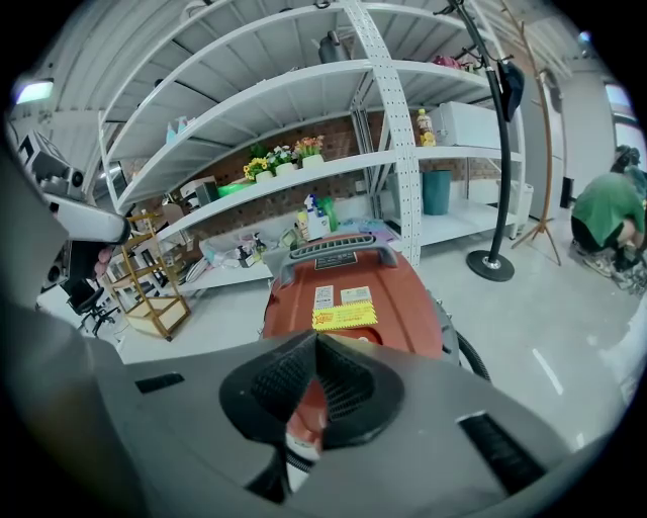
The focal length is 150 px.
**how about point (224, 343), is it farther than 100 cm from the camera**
no

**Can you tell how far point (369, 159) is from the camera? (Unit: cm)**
about 54.3 cm

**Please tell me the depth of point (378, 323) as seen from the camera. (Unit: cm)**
about 12.7 cm

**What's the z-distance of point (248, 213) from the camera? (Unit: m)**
about 1.317 m

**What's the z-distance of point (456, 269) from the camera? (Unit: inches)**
about 26.2 in

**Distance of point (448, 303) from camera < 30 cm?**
no

